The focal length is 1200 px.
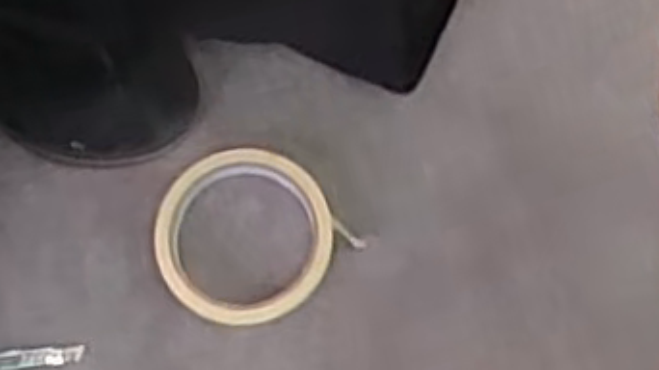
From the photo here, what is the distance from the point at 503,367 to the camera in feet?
2.188

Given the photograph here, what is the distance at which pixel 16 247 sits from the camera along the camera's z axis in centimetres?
67.8

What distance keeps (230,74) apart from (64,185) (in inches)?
4.55

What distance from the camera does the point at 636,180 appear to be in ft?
2.236

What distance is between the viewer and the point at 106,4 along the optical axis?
0.540 meters

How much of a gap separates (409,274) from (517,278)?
6.0cm

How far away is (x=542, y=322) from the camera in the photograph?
669 mm

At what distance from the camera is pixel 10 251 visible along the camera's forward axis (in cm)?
67.7

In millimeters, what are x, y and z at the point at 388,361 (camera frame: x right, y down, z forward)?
(33, 98, 667)

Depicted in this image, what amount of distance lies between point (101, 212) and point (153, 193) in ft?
0.104

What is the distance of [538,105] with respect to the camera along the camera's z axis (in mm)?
695

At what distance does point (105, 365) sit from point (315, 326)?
0.119 m

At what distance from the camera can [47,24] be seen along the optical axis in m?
0.542

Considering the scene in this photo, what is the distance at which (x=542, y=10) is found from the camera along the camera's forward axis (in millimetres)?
708

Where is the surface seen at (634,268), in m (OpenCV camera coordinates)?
(0.170, 0.047, 0.671)

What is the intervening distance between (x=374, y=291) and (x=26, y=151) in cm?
21.6

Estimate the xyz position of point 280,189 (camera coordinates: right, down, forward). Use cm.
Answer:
(-2.8, 0.3, 68.3)

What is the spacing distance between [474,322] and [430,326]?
25mm
